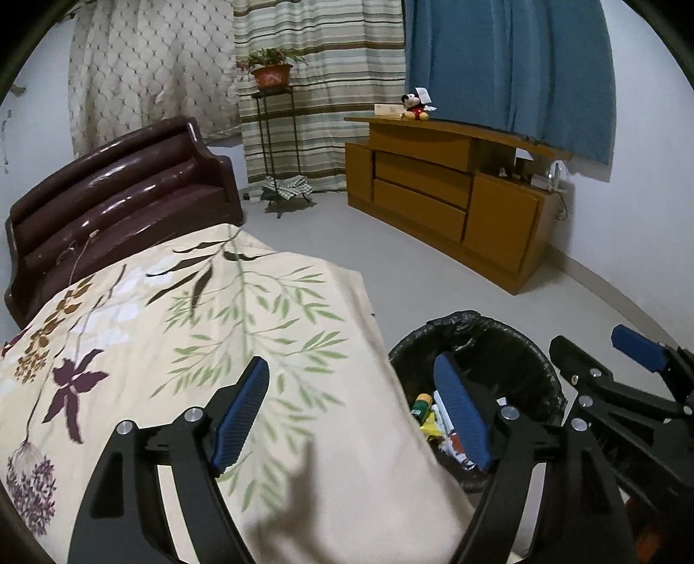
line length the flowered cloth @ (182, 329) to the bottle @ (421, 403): 314 mm
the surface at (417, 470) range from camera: 130 mm
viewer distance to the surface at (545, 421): 232 mm
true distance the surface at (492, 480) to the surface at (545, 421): 296 mm
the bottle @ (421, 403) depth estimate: 341 mm
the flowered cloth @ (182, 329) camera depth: 224 mm
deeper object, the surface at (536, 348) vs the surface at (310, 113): the surface at (310, 113)
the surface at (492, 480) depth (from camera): 47 mm
